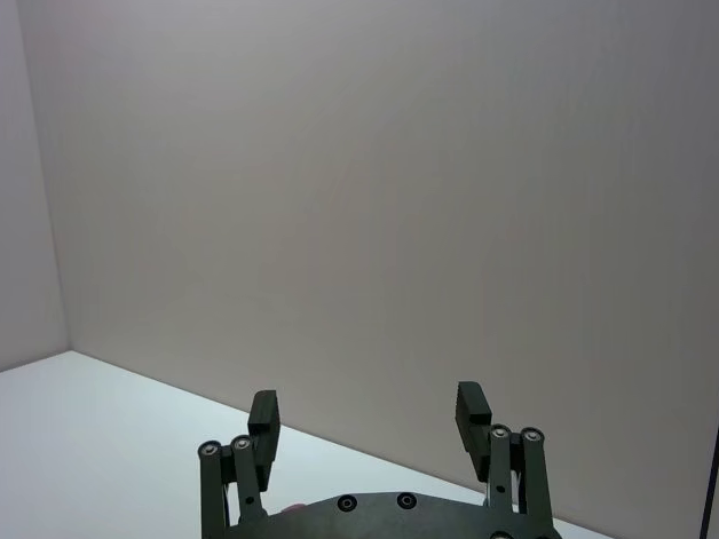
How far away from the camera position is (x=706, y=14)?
302 mm

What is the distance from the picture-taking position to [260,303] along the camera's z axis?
57.0 cm

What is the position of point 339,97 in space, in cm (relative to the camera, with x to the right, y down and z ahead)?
(-2.0, -17.4, 45.6)

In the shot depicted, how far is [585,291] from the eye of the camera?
0.38 m

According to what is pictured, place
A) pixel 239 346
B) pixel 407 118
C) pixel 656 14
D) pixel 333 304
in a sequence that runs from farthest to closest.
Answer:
pixel 239 346 > pixel 333 304 > pixel 407 118 > pixel 656 14

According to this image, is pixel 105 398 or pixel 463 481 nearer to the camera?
pixel 463 481

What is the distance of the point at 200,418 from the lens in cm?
59.5

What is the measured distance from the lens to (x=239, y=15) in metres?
0.49

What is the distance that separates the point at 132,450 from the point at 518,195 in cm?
51.5

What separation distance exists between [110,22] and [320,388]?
55.5cm

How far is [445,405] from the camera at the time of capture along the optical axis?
1.536 ft

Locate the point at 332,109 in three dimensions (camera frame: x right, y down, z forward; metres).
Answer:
(-0.028, -0.165, 0.462)

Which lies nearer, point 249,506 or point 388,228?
point 249,506

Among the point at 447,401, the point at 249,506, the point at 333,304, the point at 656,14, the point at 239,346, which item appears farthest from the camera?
the point at 239,346

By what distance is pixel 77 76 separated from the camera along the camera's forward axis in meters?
0.65

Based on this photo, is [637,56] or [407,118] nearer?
[637,56]

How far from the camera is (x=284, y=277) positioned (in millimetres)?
542

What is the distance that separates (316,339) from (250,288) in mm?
111

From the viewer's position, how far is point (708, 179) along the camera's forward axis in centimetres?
32.1

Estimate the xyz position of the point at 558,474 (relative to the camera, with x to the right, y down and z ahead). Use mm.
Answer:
(186, 193, 423)

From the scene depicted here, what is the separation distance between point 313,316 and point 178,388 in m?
0.28

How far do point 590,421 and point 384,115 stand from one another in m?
0.34

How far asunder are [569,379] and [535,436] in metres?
0.29
